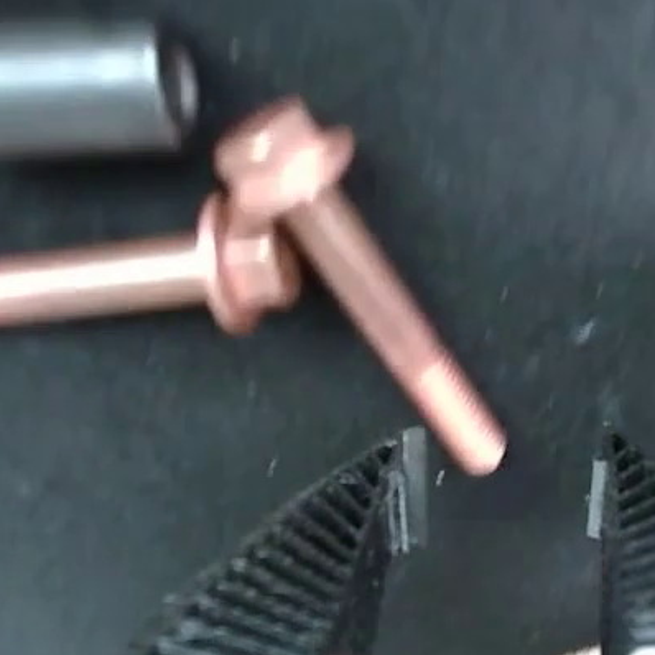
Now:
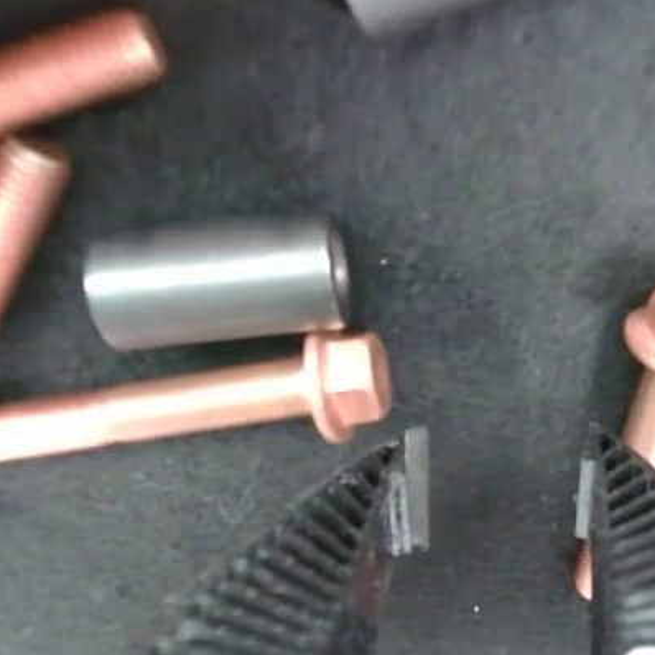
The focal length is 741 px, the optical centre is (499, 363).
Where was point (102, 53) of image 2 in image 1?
out of view
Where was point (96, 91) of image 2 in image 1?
out of view
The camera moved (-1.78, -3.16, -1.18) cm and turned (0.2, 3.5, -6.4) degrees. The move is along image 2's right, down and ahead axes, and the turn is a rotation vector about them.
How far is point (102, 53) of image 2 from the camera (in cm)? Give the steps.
In image 1: out of view, so can't triangulate
Depth: about 10.4 cm
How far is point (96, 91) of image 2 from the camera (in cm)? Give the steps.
In image 1: out of view, so can't triangulate
Depth: about 10.7 cm
